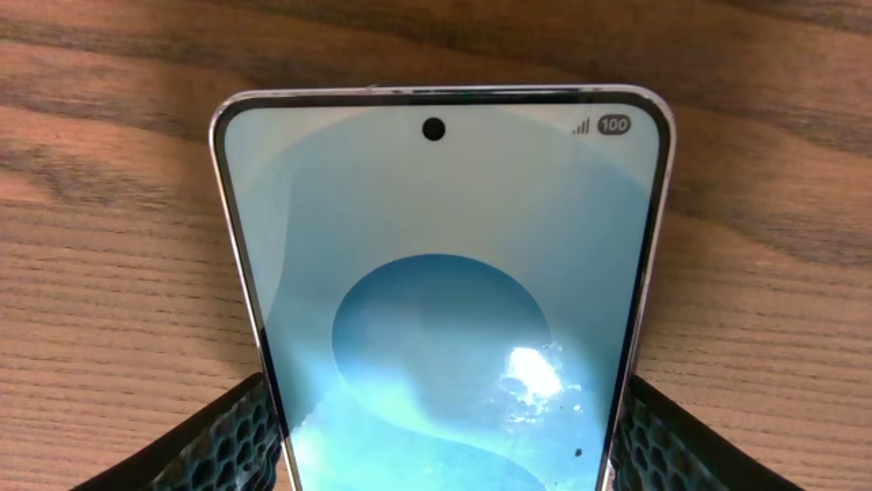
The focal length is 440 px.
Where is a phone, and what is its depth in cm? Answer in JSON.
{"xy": [443, 210], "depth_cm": 6.9}
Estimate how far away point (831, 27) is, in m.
0.065
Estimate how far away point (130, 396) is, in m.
0.100
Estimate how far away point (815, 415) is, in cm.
9.7
